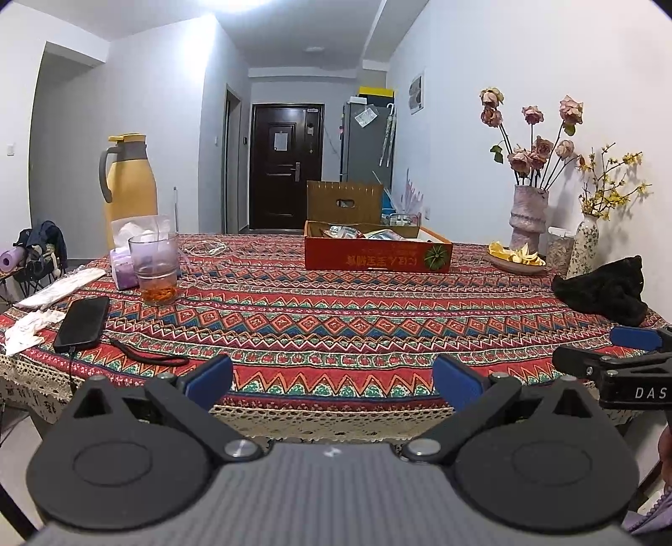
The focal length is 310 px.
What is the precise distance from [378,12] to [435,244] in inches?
112.80

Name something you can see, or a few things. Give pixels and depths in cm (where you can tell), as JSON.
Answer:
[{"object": "grey fridge", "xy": [364, 142], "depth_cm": 315.8}, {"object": "dark door", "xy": [287, 166], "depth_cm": 480.4}, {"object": "crumpled black cloth", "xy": [605, 289]}]

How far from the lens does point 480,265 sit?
0.77 metres

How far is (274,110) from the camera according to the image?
447.1 centimetres

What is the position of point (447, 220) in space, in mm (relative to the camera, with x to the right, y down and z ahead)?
(717, -378, 1878)

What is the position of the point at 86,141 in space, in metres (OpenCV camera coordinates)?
(-2.772, -1.556, 2.433)

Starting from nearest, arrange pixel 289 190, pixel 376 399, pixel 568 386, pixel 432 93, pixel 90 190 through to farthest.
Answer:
1. pixel 568 386
2. pixel 376 399
3. pixel 432 93
4. pixel 90 190
5. pixel 289 190

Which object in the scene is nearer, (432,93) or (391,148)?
(432,93)

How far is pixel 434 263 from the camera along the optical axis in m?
0.68

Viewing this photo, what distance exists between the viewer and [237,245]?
857mm

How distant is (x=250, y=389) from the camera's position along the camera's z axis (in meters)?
0.28

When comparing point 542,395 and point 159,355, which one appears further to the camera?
point 159,355

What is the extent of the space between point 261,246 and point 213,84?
9.559ft

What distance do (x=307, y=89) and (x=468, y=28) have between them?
12.098 feet

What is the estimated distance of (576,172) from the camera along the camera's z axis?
0.74 meters

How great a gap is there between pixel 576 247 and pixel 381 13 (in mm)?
2796

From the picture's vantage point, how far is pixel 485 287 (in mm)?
607

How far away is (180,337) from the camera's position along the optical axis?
0.36 m
